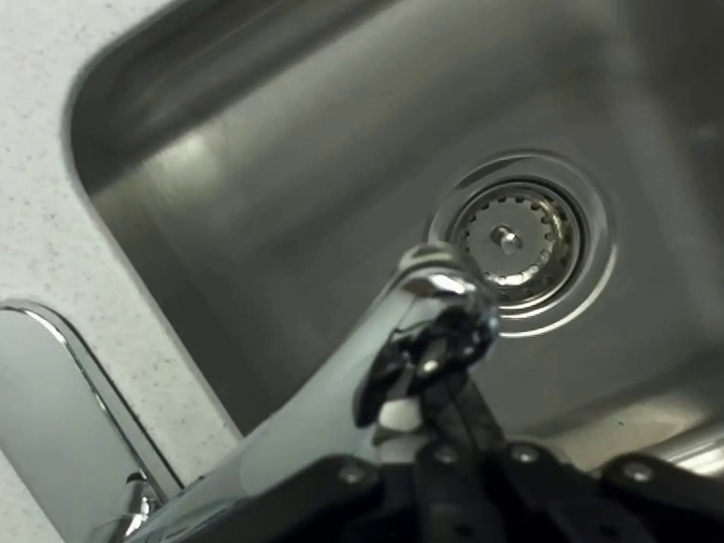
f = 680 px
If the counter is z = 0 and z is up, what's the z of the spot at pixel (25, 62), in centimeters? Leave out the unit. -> 0.0
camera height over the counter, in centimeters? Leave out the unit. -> 27.9
